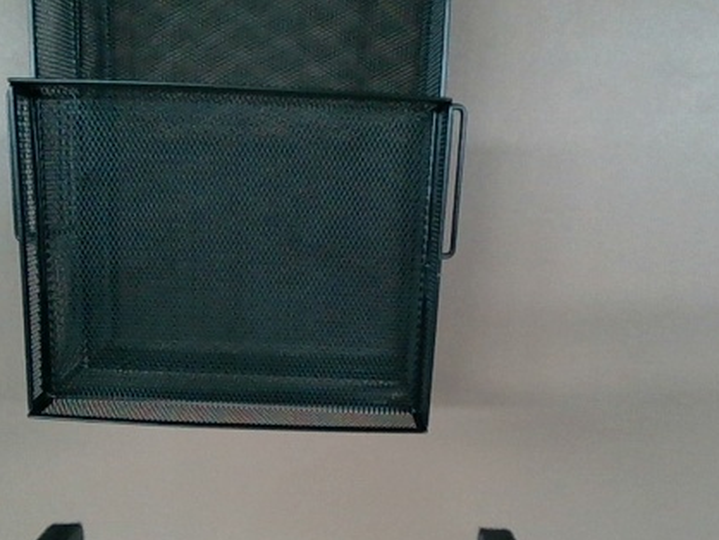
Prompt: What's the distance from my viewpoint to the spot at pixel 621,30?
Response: Depth: 52.2 centimetres.

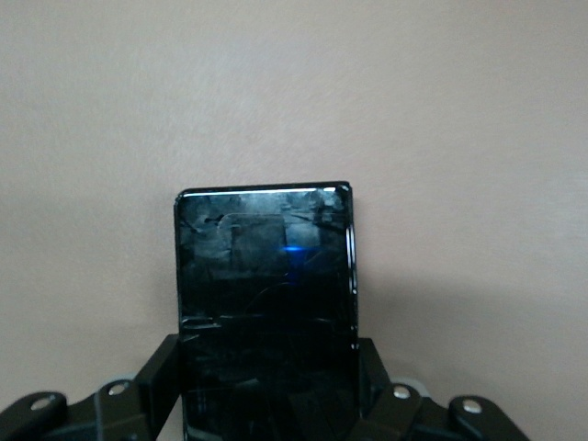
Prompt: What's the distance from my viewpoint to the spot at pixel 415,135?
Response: Depth: 16.3 centimetres.

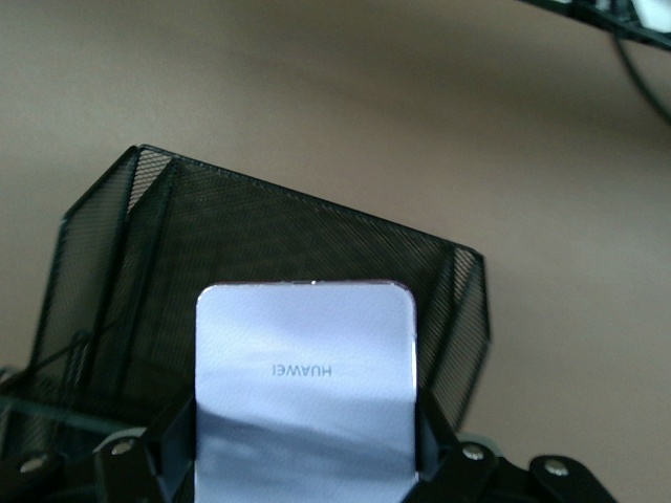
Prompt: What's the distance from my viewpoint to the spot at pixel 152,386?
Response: Depth: 34.0 centimetres.

